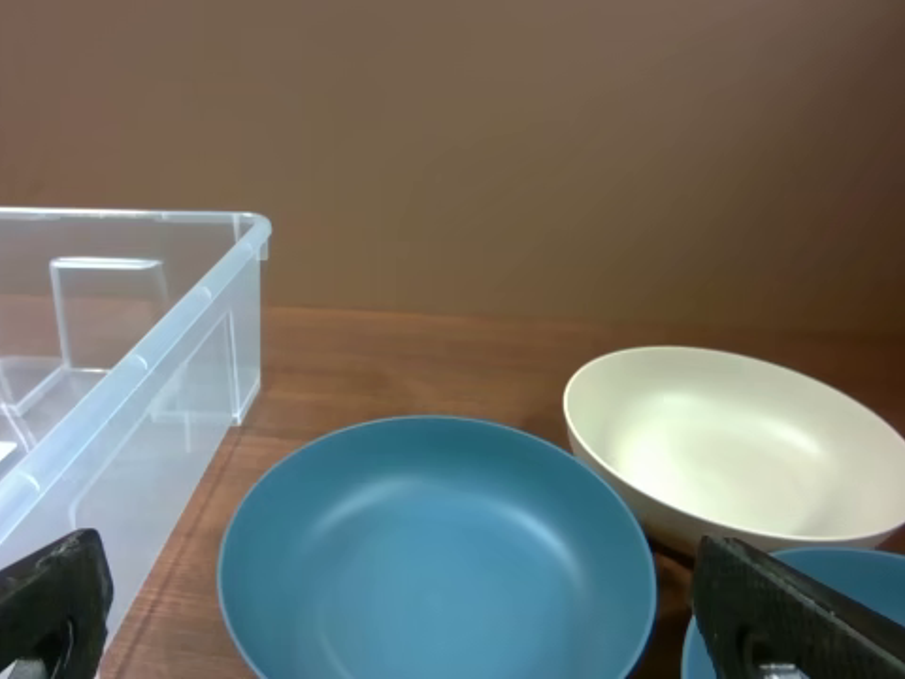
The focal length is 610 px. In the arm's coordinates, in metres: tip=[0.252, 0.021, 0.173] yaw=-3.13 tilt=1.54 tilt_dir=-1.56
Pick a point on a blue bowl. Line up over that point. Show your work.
Blue bowl: at (436, 555)
Spot straight below the gripper: below the picture
Gap right in the picture ≈ 0.012 m
Gap up in the picture ≈ 0.173 m
Picture right, in the arm's axes = (cos(yaw), sin(yaw)) = (cos(-3.13), sin(-3.13)) = (-1.000, -0.012)
Picture up, in the arm's axes = (-sin(yaw), cos(yaw)) = (0.012, -1.000)
Move = gap right × picture right + gap up × picture up = 0.012 × (-1.000, -0.012) + 0.173 × (0.012, -1.000) = (-0.010, -0.173) m
Goal = tip + move = (0.252, 0.021) + (-0.010, -0.173) = (0.242, -0.152) m
Distance to move = √((-0.010)² + (-0.173)²) = 0.173 m
Lined up to begin with (within 0.02 m)? 0.173 ≥ 0.02, so no
